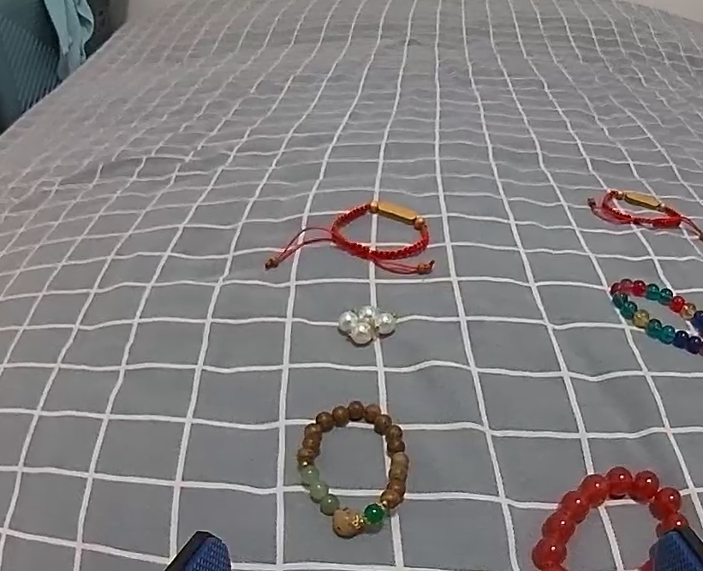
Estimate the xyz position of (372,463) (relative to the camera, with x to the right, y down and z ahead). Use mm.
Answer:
(8, 78, 222)

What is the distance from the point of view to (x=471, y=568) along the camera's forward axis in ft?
0.59

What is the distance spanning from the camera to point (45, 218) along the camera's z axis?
0.45m

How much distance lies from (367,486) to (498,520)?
0.06 meters

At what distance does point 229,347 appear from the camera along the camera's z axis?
0.29m

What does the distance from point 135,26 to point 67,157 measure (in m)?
0.63

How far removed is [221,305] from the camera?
317mm

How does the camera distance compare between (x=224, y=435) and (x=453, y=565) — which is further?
(x=224, y=435)

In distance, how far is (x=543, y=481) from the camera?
211 mm

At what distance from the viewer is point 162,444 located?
23.7 cm

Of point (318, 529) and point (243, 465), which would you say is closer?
point (318, 529)

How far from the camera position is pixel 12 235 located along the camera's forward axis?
17.23 inches

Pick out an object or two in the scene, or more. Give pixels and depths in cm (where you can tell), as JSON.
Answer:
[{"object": "red bead bracelet", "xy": [604, 547]}, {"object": "bed", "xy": [531, 89], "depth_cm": 64.8}, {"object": "red cord bracelet", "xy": [372, 234]}, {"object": "wooden bead bracelet", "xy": [355, 470]}, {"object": "multicoloured glass bead bracelet", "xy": [668, 316]}]

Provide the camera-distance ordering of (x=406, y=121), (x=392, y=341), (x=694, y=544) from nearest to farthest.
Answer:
(x=694, y=544)
(x=392, y=341)
(x=406, y=121)

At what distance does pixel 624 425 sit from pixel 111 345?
0.955ft

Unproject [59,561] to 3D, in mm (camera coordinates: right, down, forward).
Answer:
(-139, 113, 189)

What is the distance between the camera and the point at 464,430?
0.23 m

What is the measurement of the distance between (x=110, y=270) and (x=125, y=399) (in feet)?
0.44
